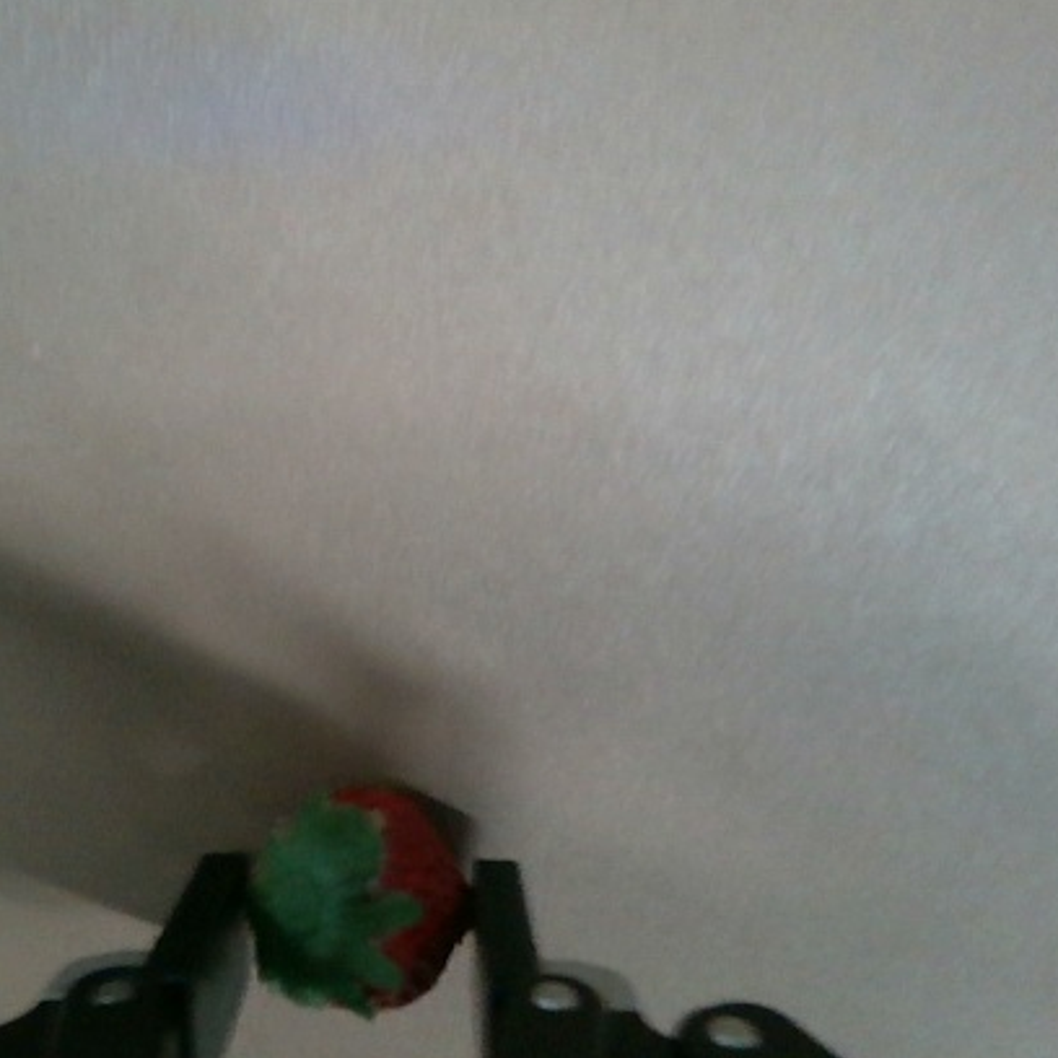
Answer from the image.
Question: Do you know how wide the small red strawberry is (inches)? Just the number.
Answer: 1.2

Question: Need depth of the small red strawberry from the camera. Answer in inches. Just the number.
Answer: 5.5

